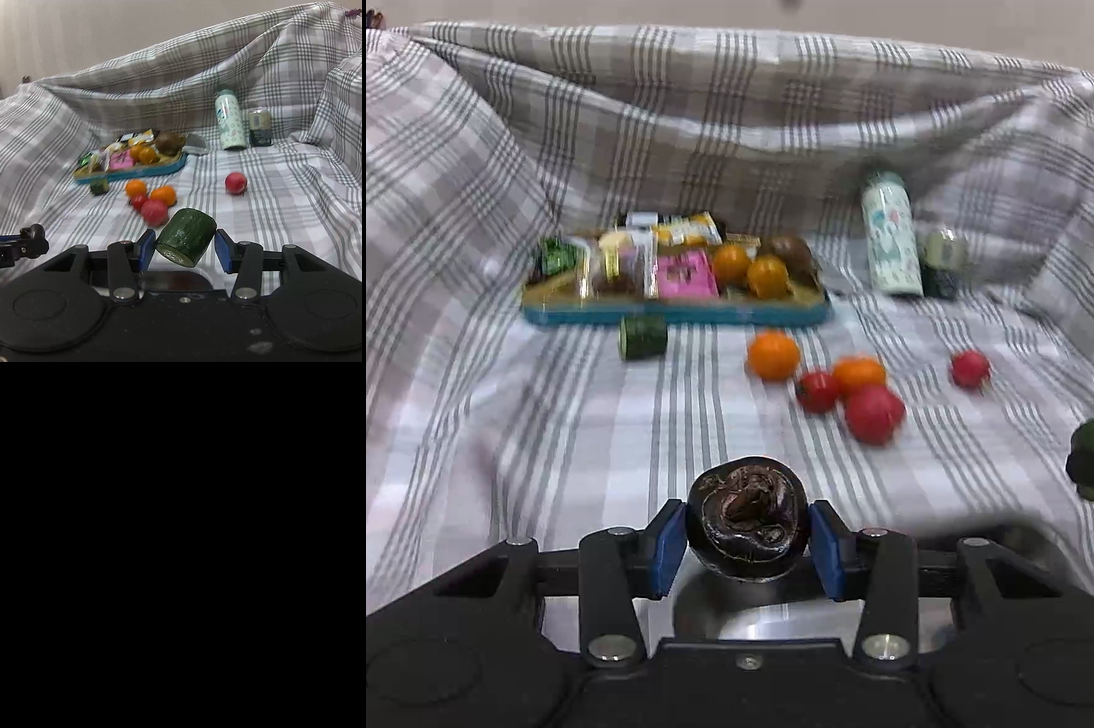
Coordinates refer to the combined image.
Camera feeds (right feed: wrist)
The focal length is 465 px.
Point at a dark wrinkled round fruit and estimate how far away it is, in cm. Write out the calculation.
Position in the image: (747, 526)
Endpoints: (748, 457), (748, 582)
Size in the image = 582 - 457 = 125 px
Physical size ≈ 4.0 cm
Distance = focal length · physical size / size in the image = 465 · 4.0 / 125 = 14.9 cm
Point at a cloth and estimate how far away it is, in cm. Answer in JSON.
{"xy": [436, 370], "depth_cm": 32.1}
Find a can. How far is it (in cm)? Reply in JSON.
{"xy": [945, 262], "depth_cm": 55.6}
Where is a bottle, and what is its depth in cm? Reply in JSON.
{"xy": [891, 241], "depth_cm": 53.9}
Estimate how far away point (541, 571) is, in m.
0.086
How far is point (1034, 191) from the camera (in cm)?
51.0
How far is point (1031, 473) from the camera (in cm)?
31.2
